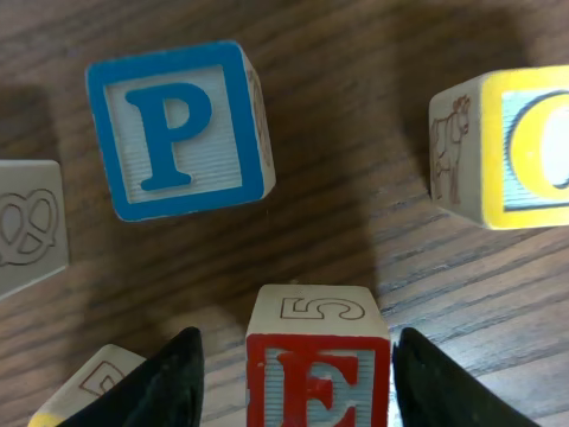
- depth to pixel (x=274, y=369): 0.078 metres
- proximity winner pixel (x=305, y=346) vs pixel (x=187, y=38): Pixel (x=305, y=346)
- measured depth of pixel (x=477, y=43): 0.096 metres
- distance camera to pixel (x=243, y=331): 0.110 metres
